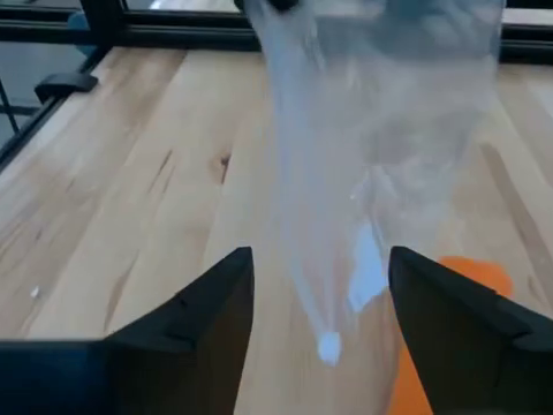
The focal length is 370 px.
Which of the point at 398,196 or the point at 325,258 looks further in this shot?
the point at 398,196

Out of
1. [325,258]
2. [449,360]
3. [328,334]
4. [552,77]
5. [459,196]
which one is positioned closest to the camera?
[449,360]

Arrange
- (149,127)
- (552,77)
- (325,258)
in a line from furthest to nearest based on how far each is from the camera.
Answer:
(552,77), (149,127), (325,258)

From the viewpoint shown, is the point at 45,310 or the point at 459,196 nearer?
the point at 45,310

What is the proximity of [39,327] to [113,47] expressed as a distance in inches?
14.55

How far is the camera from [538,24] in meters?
0.461

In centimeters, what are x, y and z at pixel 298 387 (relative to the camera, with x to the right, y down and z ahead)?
(1.2, 9.2, 19.1)

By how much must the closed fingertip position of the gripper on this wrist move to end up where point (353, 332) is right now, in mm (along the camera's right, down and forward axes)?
(30, 53, 102)

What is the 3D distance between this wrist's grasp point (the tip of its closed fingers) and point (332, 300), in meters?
0.125

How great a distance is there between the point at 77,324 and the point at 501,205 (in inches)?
11.77

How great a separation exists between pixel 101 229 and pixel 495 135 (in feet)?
1.124

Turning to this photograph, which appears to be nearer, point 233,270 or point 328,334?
point 233,270

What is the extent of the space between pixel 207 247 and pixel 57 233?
108mm

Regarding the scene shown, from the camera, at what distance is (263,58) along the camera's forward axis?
0.441 meters

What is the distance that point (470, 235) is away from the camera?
0.257m

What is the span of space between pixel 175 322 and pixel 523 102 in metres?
0.432

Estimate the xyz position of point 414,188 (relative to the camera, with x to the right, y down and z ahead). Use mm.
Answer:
(109, -15, 291)

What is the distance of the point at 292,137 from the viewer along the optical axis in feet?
1.104

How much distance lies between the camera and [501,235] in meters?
0.256

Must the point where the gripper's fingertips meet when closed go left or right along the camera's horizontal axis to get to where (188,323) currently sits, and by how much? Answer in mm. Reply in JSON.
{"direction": "left", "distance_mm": 29}

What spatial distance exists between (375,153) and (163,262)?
19.3 cm

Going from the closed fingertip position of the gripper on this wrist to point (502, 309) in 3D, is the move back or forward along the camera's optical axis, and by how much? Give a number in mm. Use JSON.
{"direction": "back", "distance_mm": 42}

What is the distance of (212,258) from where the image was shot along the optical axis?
0.248 metres

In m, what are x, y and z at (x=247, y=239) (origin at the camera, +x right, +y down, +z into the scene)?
(-0.020, 0.022, 0.259)

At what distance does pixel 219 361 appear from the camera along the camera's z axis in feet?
0.232

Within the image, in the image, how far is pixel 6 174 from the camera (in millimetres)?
307

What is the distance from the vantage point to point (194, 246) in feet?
0.838
